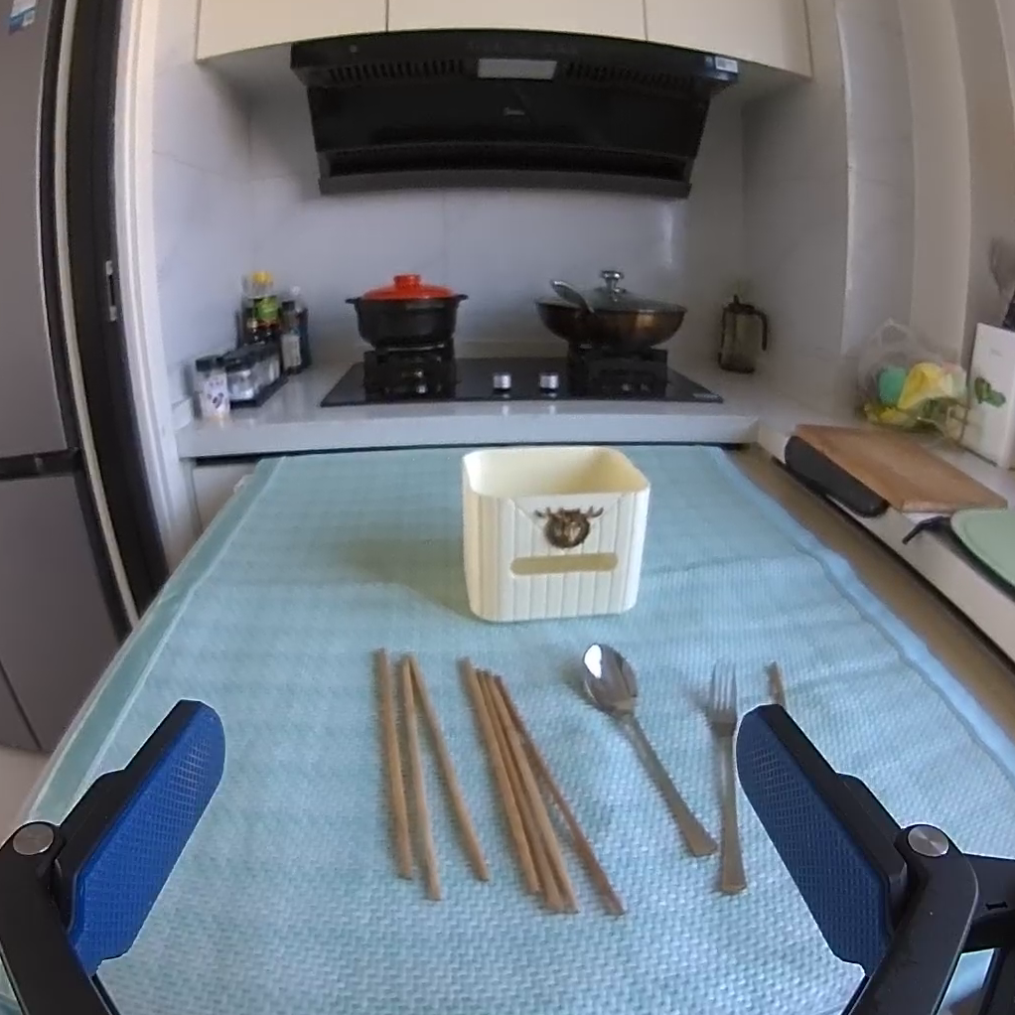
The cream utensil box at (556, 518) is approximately 16.0 cm in width.
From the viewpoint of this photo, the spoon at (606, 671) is 45.8 cm away.
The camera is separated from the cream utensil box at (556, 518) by 51.2 cm.
